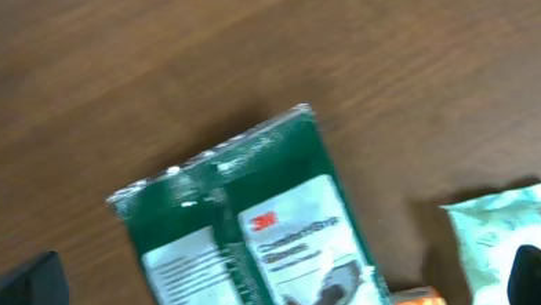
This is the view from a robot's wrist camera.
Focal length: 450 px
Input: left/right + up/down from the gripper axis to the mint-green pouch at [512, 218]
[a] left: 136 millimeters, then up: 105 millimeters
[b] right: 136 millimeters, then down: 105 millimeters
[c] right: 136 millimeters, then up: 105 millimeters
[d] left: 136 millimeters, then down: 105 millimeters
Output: b
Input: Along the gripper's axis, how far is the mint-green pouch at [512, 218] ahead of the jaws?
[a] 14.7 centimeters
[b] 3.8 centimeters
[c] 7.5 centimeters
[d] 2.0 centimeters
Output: a
